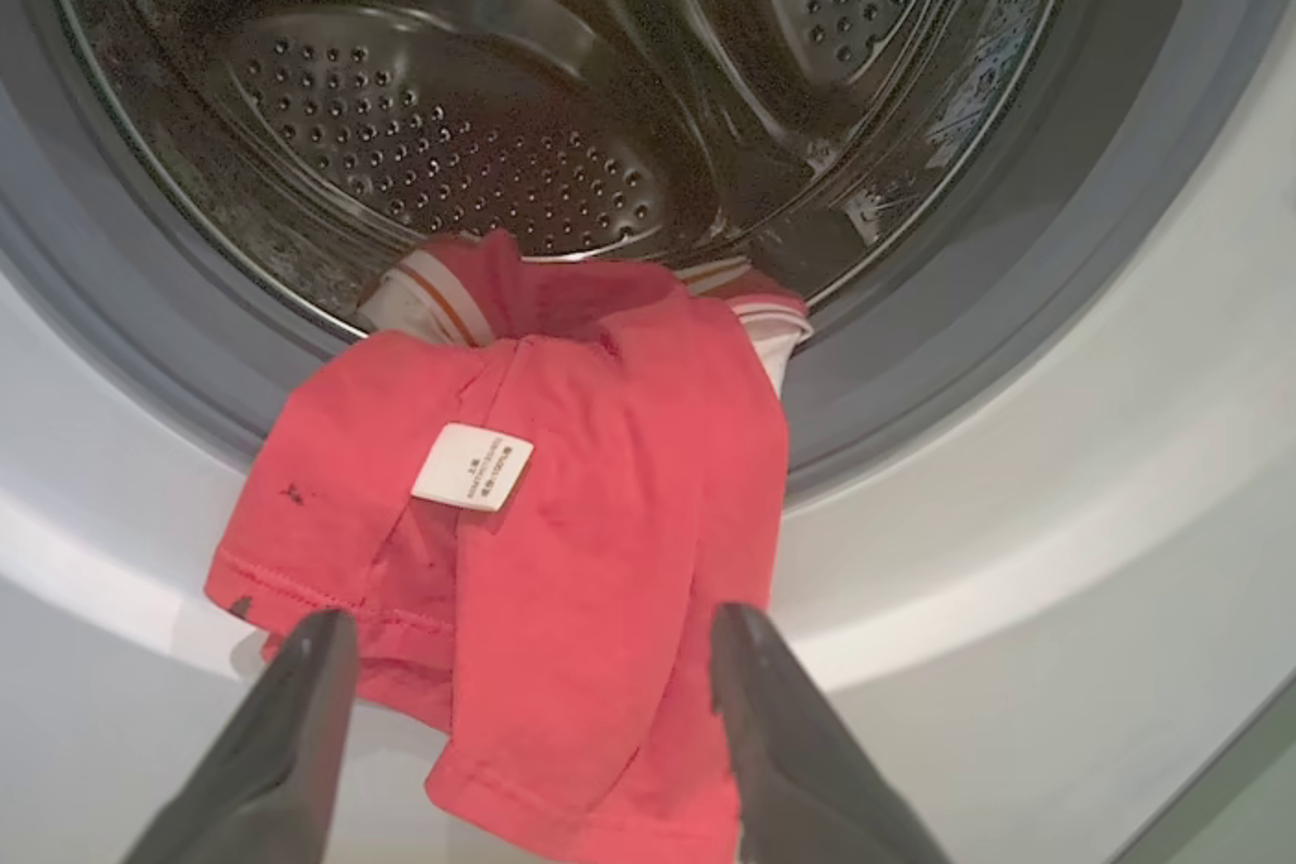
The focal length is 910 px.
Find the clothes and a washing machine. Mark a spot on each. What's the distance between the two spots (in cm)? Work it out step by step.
Clothes: pixel (602, 516), depth ≈ 27.5 cm
Washing machine: pixel (1138, 495), depth ≈ 28.9 cm
Difference across the image ≈ 17.3 cm
Depth difference = 28.9 − 27.5 = 1.4 cm
Total distance = √(difference across the image² + depth difference²) = √(17.3² + 1.4²) = 17.4 cm
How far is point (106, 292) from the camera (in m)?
0.248
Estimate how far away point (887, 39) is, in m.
0.516
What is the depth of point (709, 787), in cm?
32.4
